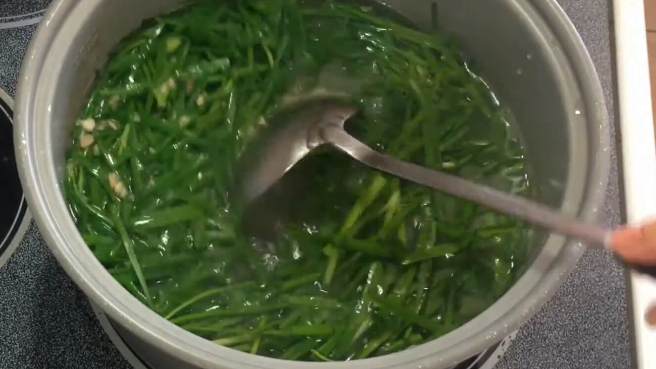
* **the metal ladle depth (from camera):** 20.9 inches
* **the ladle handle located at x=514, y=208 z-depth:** 17.2 inches
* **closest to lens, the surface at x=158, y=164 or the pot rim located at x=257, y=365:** the pot rim located at x=257, y=365
